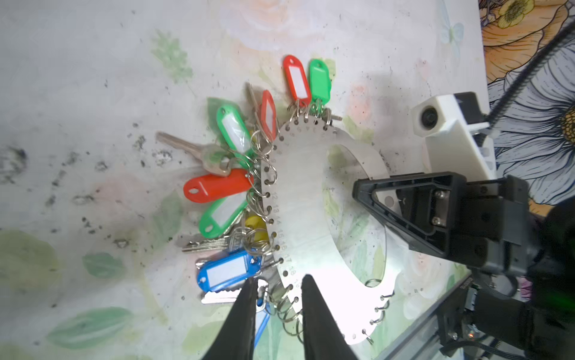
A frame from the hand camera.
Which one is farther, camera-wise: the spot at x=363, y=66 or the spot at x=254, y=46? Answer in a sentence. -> The farther one is the spot at x=363, y=66.
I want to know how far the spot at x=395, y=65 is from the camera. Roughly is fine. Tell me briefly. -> Looks like 28 centimetres.
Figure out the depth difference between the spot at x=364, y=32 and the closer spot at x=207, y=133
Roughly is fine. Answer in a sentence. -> The spot at x=364, y=32 is 10 centimetres farther back.
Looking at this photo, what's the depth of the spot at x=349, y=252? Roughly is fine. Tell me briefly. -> Roughly 22 centimetres from the viewpoint.
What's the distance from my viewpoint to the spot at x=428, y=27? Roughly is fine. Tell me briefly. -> Roughly 34 centimetres.
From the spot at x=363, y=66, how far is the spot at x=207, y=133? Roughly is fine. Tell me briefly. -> ~21 centimetres
